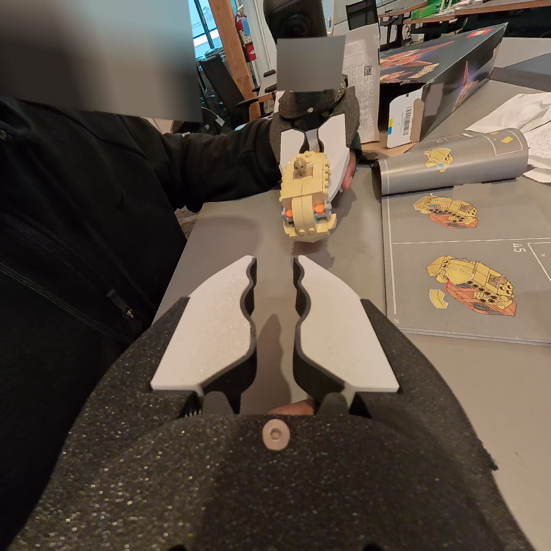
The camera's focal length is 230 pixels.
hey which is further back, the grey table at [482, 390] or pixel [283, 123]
Pixel [283, 123]
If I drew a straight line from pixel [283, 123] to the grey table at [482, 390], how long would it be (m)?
0.287 m
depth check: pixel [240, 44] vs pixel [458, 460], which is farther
Pixel [240, 44]
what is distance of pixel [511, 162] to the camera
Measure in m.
0.222 m
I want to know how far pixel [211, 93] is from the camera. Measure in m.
2.320 m
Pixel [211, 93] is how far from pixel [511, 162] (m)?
2.851 m
